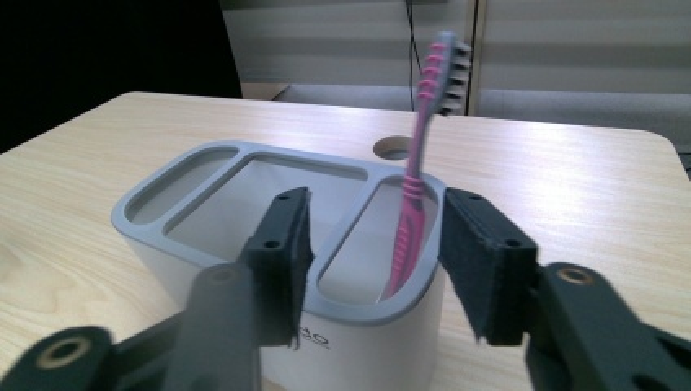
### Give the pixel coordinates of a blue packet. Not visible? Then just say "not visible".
not visible

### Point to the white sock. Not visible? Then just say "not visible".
not visible

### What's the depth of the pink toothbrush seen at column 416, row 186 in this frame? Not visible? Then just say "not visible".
approximately 14.7 cm

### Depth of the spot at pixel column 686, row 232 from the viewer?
approximately 25.0 cm

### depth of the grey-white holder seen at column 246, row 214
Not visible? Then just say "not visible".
approximately 22.4 cm

